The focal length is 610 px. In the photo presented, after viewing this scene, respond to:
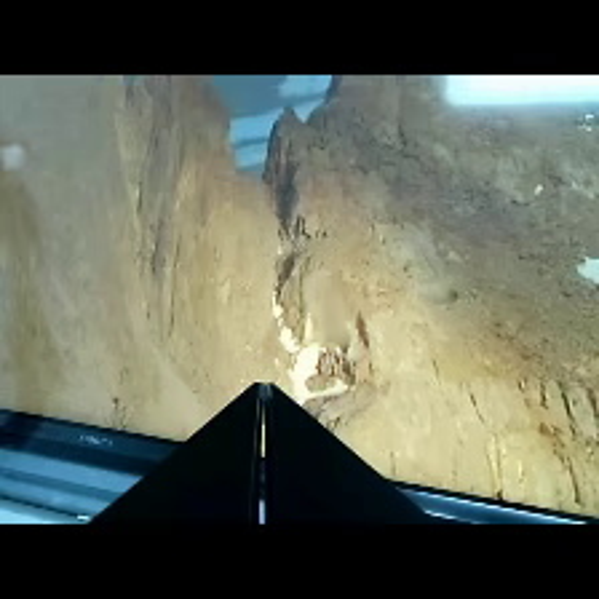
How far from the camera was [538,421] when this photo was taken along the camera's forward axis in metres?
0.36

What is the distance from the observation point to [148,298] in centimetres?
45.2

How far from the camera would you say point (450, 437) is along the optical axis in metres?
0.37

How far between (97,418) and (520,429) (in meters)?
0.30

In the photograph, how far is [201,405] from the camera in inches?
17.14

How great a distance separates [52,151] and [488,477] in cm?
39.6

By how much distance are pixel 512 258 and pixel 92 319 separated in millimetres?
300

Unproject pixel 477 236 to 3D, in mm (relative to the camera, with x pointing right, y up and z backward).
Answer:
(131, 58, -371)

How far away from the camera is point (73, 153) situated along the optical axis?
47.7cm

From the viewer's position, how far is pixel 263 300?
419 millimetres

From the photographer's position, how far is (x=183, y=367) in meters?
0.44

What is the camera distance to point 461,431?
0.37 metres

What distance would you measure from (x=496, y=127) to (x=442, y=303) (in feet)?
0.36

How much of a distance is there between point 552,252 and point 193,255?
0.760 feet

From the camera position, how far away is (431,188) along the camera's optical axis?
14.99 inches

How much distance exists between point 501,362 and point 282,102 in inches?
8.71

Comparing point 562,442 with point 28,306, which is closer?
point 562,442

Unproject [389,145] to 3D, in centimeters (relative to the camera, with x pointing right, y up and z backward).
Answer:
(8.2, 11.9, -39.0)

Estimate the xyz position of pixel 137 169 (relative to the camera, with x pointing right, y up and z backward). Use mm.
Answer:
(-91, 121, -455)
